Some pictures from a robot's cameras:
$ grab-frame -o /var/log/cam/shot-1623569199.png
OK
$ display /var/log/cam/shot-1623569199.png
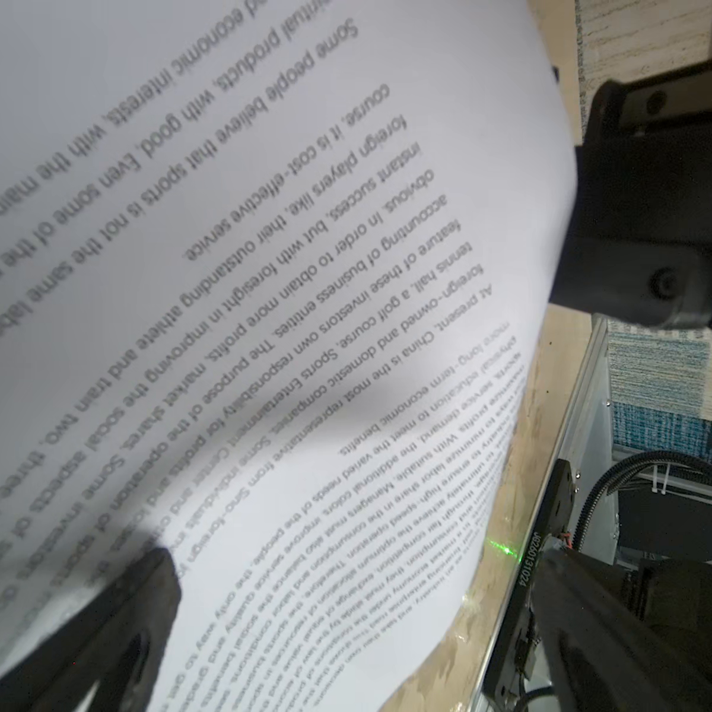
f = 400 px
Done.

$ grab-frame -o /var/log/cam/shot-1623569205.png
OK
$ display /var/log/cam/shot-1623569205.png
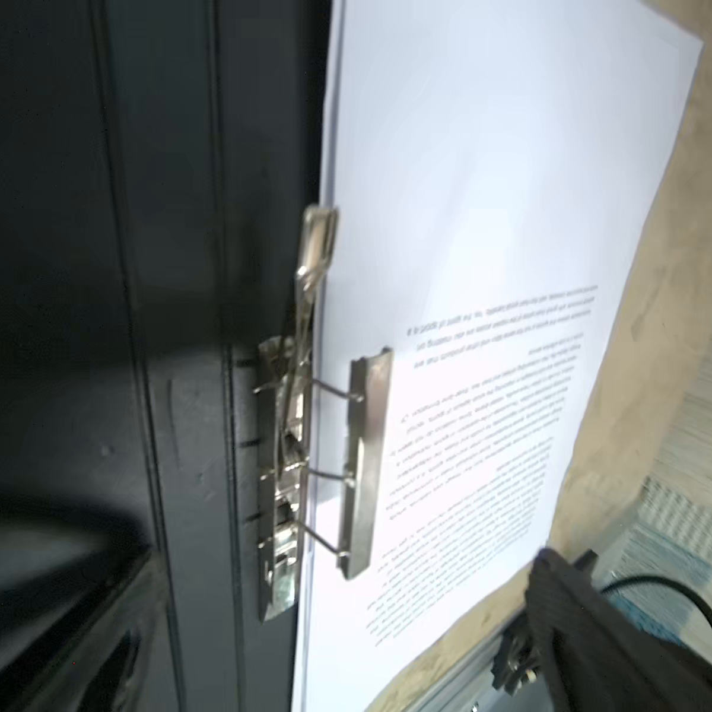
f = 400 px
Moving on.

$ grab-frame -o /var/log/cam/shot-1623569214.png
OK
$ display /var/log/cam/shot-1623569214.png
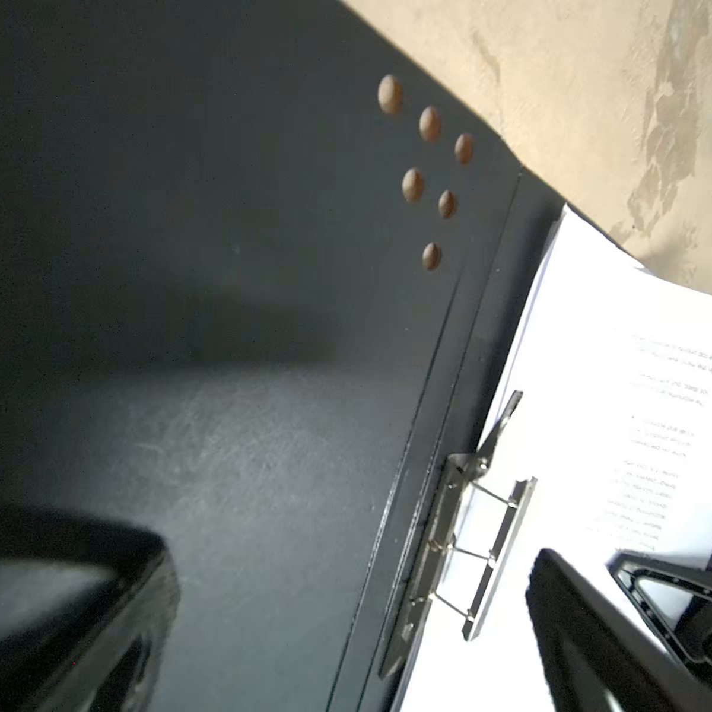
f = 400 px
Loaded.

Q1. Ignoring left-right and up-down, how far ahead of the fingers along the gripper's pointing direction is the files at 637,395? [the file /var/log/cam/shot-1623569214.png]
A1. 0.119 m

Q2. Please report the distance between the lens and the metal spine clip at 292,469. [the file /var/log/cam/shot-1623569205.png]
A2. 0.127 m

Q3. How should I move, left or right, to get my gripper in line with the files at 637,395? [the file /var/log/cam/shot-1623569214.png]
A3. right

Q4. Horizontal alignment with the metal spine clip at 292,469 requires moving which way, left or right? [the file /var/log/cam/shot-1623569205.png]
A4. left

